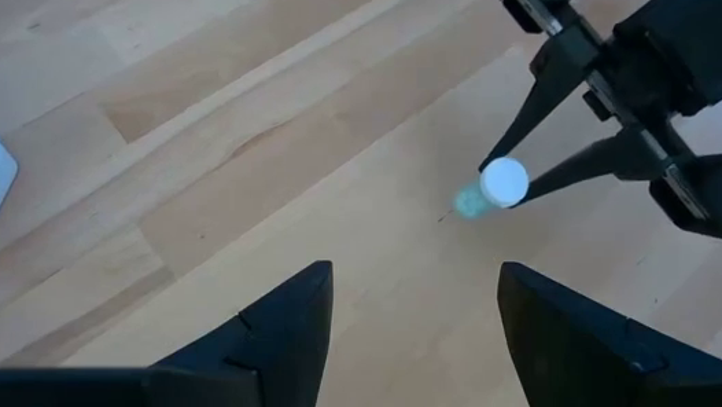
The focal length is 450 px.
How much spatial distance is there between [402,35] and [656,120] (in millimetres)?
195

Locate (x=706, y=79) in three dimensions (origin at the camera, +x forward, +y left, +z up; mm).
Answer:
(196, -157, 57)

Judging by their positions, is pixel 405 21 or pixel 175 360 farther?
pixel 405 21

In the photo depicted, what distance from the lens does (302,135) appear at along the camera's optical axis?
0.32 metres

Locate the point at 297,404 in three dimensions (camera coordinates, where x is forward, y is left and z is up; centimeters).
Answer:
(7.6, 1.1, -3.5)

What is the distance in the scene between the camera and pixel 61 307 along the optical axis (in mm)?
280

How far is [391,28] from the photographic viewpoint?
35.2cm

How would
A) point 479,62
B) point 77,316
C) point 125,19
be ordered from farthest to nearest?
point 479,62
point 125,19
point 77,316

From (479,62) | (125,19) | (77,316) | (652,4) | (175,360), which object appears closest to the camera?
(175,360)

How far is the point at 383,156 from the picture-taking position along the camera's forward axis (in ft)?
1.08

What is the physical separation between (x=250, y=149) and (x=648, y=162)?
247 mm

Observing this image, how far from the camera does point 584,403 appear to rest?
69 millimetres

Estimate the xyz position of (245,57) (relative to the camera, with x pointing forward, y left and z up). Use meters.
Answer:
(0.329, 0.085, 0.107)

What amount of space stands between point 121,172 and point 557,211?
0.32 m

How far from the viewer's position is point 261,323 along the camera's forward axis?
72 mm

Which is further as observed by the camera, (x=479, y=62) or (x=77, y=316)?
(x=479, y=62)

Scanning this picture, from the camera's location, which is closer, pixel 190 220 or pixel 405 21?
pixel 190 220

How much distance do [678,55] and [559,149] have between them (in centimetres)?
15.4

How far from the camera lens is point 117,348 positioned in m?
0.28

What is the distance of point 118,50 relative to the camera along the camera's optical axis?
0.32 metres

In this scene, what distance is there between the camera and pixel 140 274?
29.0cm

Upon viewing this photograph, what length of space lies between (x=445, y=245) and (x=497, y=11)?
0.20 m

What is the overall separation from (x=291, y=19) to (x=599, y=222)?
0.29 meters
